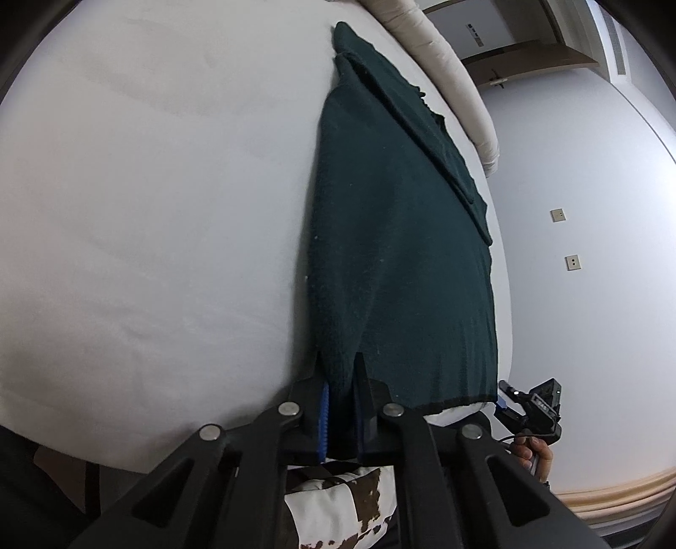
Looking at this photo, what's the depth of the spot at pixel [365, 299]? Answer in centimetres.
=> approximately 15.1 cm
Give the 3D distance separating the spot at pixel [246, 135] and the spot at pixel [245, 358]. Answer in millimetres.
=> approximately 107 mm
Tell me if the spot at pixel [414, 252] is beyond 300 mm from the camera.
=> no
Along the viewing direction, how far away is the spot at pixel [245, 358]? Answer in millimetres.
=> approximately 95 mm
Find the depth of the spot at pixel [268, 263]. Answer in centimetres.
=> approximately 11.0 cm
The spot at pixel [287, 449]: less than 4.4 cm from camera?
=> no
